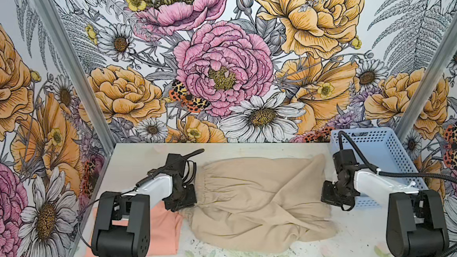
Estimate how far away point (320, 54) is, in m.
0.983
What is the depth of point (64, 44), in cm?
91.1
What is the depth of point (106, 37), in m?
0.930
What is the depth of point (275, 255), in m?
0.931
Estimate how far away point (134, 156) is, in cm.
121.2
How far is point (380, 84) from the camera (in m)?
1.066
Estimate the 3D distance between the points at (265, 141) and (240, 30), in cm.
48.0
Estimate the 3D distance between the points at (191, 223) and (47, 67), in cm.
62.8
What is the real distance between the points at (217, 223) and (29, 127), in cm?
59.2
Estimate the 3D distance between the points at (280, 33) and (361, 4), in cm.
24.3
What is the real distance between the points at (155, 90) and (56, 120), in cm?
33.6
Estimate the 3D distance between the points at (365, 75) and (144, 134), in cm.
88.2
